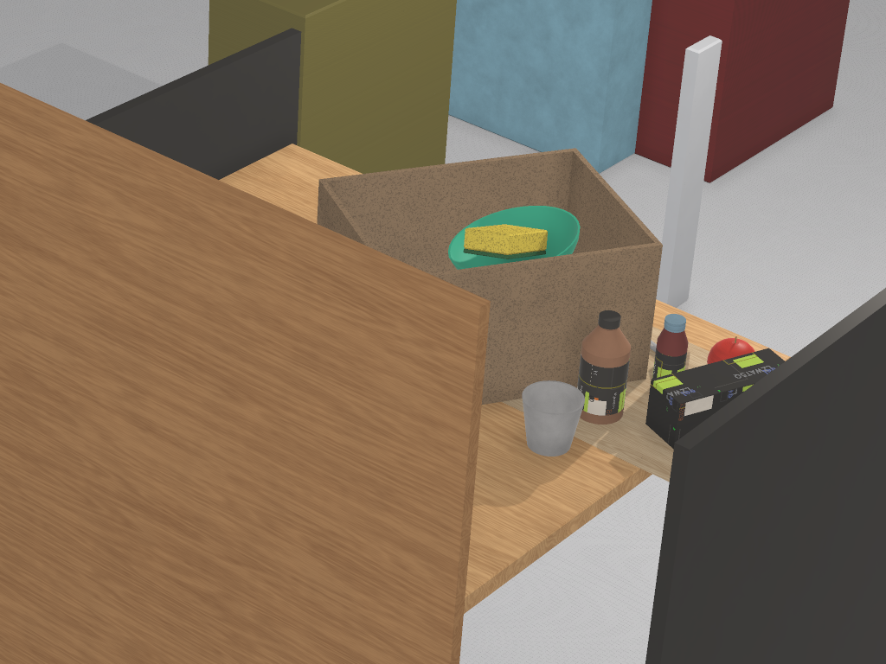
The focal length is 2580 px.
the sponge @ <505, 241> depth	12 ft
